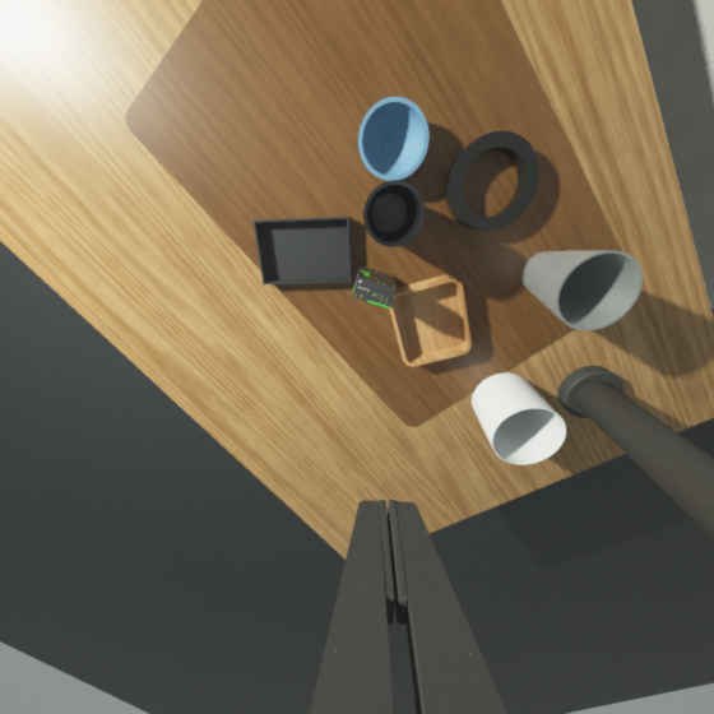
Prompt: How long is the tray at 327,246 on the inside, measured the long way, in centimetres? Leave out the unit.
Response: 12.2

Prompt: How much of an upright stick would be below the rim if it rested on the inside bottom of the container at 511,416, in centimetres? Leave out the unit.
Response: 9.8

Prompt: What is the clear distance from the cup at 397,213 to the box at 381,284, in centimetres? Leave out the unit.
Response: 4.3

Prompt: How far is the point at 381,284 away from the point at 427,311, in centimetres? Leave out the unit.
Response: 12.7

